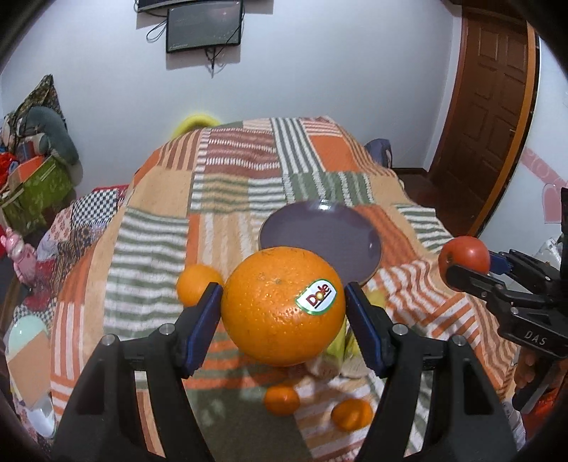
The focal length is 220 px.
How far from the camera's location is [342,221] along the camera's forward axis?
38.4 centimetres

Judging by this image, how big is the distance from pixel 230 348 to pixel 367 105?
1.670 metres

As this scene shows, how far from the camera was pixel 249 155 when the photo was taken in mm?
501

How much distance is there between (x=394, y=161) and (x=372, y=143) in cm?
54.1

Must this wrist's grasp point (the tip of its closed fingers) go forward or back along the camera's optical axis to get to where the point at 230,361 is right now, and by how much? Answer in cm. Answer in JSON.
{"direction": "forward", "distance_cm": 7.5}

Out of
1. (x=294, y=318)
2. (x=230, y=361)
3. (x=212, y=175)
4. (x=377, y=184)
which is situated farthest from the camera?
(x=377, y=184)

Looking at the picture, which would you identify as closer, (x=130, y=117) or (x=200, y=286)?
(x=200, y=286)

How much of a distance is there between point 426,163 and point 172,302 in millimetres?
2459

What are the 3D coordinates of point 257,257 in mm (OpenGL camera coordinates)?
(-14, -15, -111)

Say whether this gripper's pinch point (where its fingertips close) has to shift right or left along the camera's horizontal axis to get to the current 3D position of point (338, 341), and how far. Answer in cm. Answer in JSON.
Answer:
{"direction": "right", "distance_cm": 4.9}

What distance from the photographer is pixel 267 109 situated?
3.902ft

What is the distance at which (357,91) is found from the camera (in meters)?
1.244

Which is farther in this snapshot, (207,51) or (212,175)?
(207,51)

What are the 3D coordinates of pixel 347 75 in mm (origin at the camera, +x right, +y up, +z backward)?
(415, 1019, -1143)

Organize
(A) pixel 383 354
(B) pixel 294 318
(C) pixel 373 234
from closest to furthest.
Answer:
(A) pixel 383 354 → (B) pixel 294 318 → (C) pixel 373 234

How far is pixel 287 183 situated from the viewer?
1.587 ft

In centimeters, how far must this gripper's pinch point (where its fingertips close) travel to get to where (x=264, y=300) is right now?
4.1

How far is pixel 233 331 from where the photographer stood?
0.092 metres

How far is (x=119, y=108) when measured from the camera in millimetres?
844

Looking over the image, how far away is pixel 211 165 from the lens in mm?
449

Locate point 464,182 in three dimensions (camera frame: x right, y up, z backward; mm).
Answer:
(1674, 435, -1486)

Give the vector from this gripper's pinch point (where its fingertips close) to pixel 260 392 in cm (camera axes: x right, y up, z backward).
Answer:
(-2.5, -13.5, -4.9)

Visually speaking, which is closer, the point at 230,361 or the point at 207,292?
the point at 207,292

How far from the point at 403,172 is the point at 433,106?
769mm

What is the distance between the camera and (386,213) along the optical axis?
0.415m

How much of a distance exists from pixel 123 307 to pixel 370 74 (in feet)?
5.659

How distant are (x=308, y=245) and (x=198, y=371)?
0.241m
